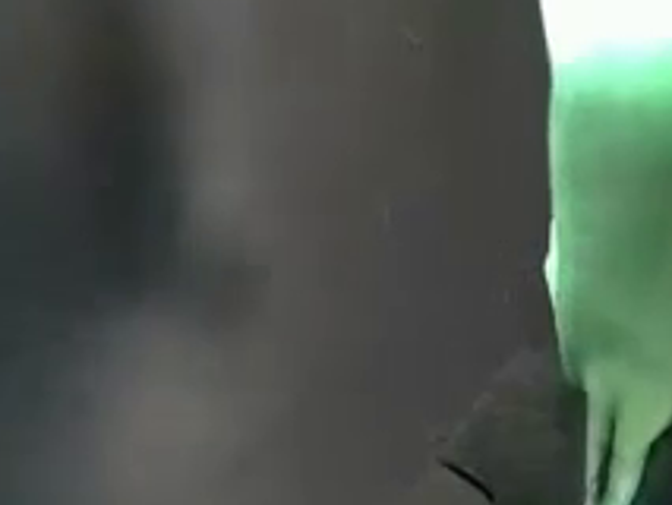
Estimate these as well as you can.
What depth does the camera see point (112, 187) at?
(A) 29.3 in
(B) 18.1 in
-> (B) 18.1 in
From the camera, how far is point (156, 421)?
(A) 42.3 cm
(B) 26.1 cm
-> (A) 42.3 cm
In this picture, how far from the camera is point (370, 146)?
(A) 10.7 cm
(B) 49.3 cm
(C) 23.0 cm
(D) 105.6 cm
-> (B) 49.3 cm
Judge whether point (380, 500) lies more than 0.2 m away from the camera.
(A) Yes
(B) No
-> (A) Yes
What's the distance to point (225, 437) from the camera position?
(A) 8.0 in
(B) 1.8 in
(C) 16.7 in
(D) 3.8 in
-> (C) 16.7 in
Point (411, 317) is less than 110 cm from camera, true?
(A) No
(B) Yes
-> (B) Yes
